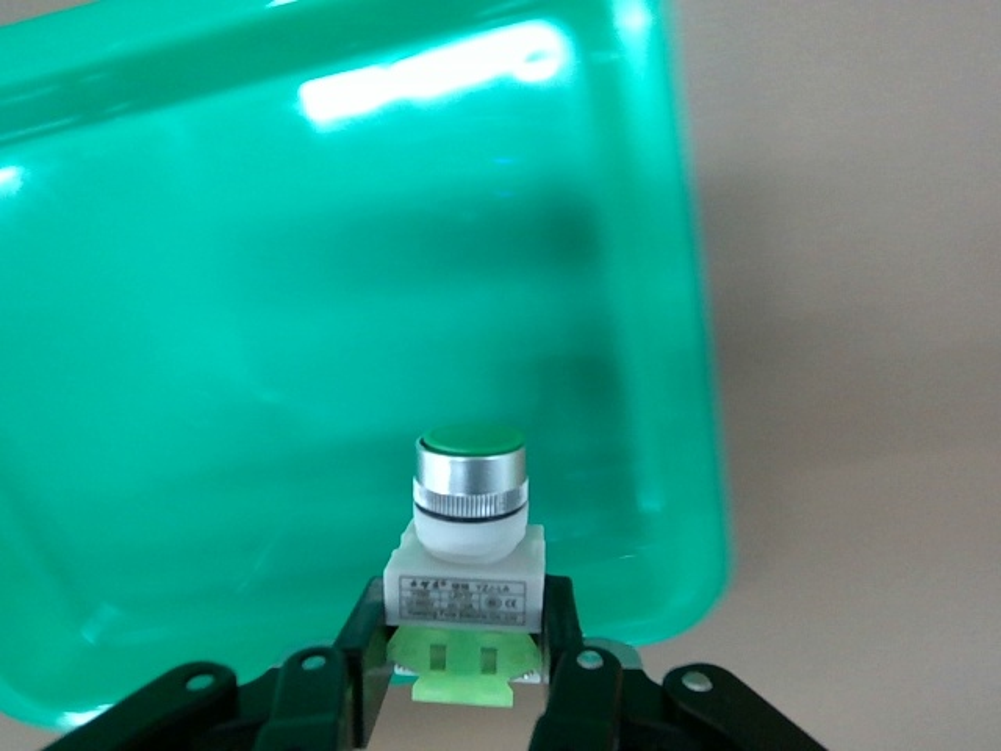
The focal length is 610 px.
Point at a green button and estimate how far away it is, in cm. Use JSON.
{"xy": [454, 438], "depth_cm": 14.6}
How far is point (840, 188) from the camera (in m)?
0.209
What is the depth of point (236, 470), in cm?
25.4
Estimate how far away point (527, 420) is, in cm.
24.4
